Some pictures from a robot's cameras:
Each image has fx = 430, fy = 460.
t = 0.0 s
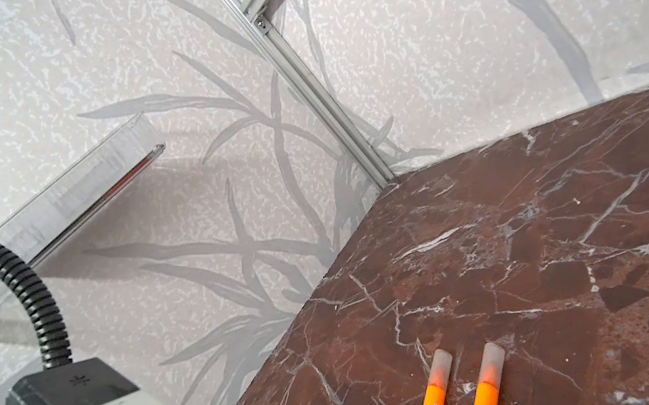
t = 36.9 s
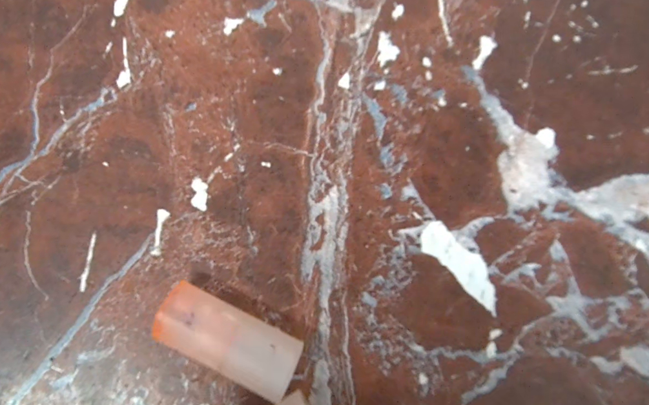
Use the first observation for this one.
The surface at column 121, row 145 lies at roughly 56.2 centimeters from the camera.
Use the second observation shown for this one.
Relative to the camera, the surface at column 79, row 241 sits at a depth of 11.7 centimeters.
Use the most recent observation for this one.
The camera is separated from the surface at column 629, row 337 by 12.1 centimeters.
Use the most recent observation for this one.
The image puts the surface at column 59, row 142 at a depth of 12.2 centimeters.
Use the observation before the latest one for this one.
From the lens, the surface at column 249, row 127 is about 78.1 centimeters away.
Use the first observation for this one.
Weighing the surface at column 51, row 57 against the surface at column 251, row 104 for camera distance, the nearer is the surface at column 51, row 57.
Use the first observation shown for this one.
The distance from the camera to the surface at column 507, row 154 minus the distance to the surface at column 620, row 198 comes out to 19.2 centimeters.
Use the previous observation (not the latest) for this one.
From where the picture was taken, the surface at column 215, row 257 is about 71.2 centimeters away.
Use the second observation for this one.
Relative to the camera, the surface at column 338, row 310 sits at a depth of 11.8 centimeters.
